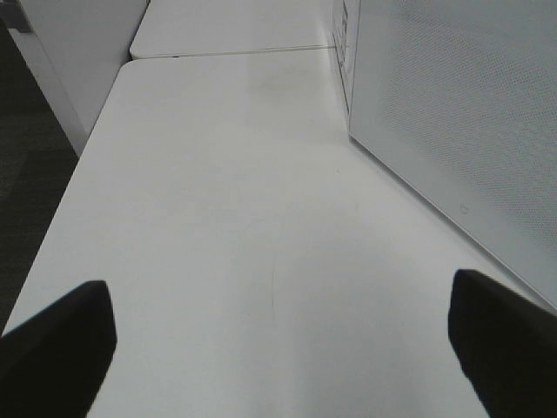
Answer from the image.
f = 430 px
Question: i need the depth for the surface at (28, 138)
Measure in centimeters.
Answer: Approximately 185.2 cm.

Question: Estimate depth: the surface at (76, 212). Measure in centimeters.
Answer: The depth is 50.3 cm.

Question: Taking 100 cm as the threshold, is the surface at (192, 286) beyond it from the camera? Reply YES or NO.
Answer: NO

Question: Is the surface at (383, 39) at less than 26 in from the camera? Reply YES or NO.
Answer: YES

